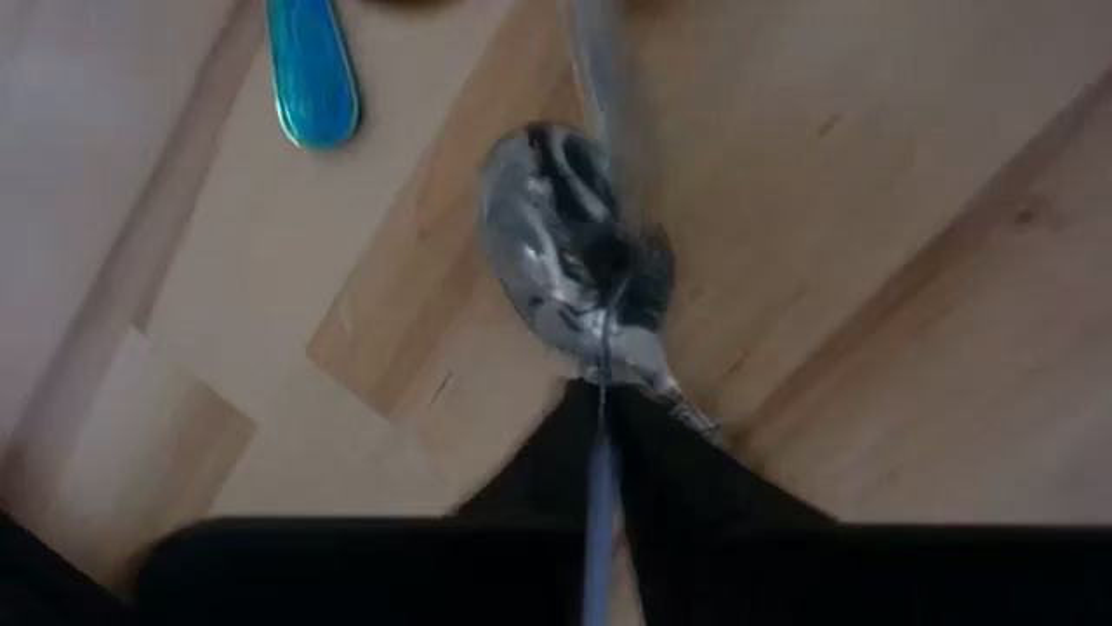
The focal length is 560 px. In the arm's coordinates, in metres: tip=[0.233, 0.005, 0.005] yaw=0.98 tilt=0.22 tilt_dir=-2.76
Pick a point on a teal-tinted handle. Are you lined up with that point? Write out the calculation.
Teal-tinted handle: at (315, 79)
Where the gripper would land: (620, 383)
Offset right in the image ≈ -0.063 m
Offset up in the image ≈ 0.066 m
Image right, in the arm's axes = (cos(yaw), sin(yaw)) = (cos(0.98), sin(0.98)) = (0.557, 0.830)
Image up, in the arm's axes = (-sin(yaw), cos(yaw)) = (-0.830, 0.557)
Move = offset right × image right + offset up × image up = -0.063 × (0.557, 0.830) + 0.066 × (-0.830, 0.557) = (-0.090, -0.016) m
Goal = tip + move = (0.233, 0.005) + (-0.090, -0.016) = (0.143, -0.011) m
Distance to move = √((-0.090)² + (-0.016)²) = 0.091 m
Lined up (within 0.02 m)? 0.091 ≥ 0.02, so no
